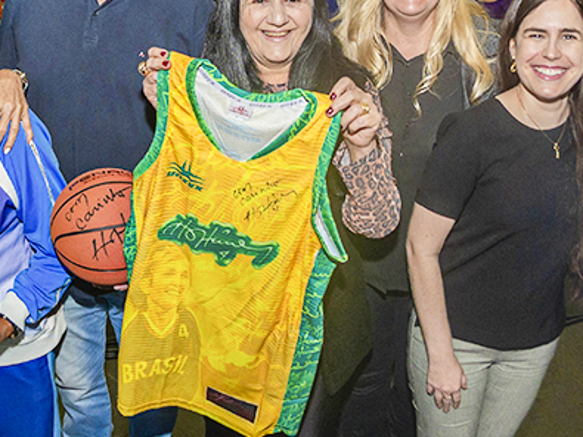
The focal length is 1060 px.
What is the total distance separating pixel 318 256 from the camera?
3016 millimetres

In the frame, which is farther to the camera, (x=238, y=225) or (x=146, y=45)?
(x=146, y=45)

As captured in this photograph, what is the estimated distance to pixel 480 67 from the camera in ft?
11.6

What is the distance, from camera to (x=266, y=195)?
2.97 metres

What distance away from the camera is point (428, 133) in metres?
3.51

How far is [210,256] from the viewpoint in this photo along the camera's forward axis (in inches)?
121

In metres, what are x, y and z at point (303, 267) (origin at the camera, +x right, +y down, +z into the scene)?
(0.03, 0.14, 3.03)

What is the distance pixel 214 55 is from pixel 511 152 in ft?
3.06

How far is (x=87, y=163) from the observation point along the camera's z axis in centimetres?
366

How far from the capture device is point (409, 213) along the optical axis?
3623mm

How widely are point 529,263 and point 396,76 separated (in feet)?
2.46

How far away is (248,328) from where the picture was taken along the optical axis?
3120mm

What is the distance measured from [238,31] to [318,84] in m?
0.29

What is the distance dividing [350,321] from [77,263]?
33.8 inches

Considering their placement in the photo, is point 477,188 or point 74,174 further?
point 74,174

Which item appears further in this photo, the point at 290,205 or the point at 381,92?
the point at 381,92

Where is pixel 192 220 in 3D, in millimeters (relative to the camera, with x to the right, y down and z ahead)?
(-288, 6, 3044)

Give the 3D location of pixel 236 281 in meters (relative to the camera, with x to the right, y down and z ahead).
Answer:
(-0.16, 0.18, 3.08)

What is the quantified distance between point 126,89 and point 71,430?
1440 millimetres

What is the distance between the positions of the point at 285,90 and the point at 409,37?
0.64 meters

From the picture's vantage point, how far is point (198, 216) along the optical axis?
3.04 meters
